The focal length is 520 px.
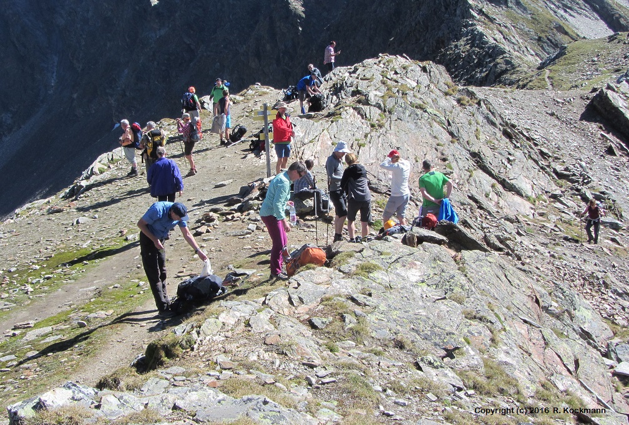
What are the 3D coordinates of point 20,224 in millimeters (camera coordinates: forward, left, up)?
(16844, 9523, -374)

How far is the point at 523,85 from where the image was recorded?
43031 mm

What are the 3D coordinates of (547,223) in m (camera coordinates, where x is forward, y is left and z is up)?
(19.45, -8.73, -0.41)

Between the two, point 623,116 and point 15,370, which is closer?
point 15,370

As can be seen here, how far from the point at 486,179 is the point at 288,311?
48.5 feet

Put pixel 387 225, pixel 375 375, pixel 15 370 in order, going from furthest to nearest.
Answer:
pixel 387 225, pixel 15 370, pixel 375 375

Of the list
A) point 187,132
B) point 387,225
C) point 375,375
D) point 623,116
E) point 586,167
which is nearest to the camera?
point 375,375

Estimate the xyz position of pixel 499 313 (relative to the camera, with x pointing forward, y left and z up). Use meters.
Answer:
(8.20, -2.92, -1.60)

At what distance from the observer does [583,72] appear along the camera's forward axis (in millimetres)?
43469

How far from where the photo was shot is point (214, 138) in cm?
2212

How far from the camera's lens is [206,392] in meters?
4.98

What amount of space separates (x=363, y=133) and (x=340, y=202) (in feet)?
28.3

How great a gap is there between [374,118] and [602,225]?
1054cm

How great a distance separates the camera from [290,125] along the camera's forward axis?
45.0ft

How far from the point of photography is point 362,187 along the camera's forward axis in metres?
10.1

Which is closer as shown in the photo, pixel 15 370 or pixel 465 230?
pixel 15 370

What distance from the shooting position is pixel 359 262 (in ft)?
28.3

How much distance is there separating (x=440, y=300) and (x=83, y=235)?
1024 cm

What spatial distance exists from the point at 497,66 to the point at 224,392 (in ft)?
161

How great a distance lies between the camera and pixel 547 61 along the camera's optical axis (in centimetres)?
4912

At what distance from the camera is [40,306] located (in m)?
9.79

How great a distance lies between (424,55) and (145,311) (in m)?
54.7

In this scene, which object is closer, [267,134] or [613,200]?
[267,134]
